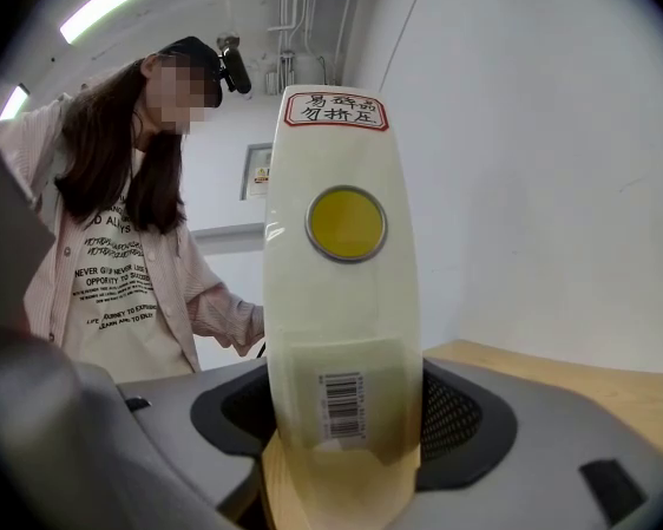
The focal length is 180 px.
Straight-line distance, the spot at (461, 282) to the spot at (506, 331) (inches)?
I get 7.6 inches.
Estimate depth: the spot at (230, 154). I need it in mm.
I'd estimate 1205 millimetres.
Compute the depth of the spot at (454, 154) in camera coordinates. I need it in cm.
42.3 centimetres from the camera.
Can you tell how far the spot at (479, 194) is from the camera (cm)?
About 36.6 centimetres.
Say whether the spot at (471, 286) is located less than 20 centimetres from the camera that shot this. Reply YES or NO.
NO
